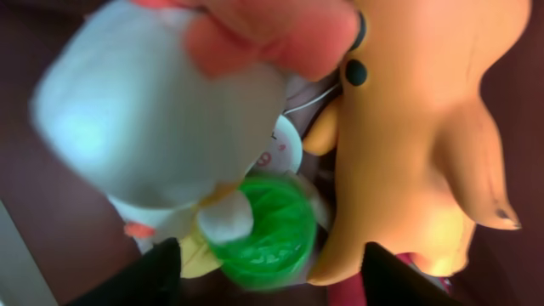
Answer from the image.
Do I correct left or right to get aligned with the orange dinosaur toy at 409,127?
right

Up or down from the gripper's aim in the wrist cam: how far to the orange dinosaur toy at 409,127 in mm?
38 up

